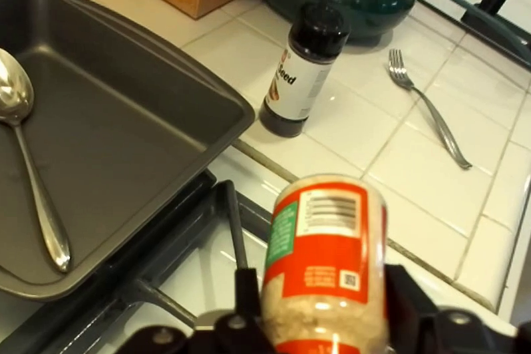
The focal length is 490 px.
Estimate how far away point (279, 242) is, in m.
0.159
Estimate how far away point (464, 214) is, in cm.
45.9
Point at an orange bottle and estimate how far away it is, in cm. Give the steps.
Location: (323, 259)
Endpoints: (261, 290), (384, 289)
Size in the image = sqrt((384 - 261)^2 + (290 - 289)^2) = 123 px
Physical size: about 3.7 cm
Depth = focal length * physical size / size in the image = 490 * 3.7 / 123 = 14.7 cm
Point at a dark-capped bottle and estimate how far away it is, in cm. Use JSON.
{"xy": [300, 77], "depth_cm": 40.7}
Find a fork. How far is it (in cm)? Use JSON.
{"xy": [434, 114], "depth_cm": 53.8}
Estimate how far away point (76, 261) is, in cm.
30.3
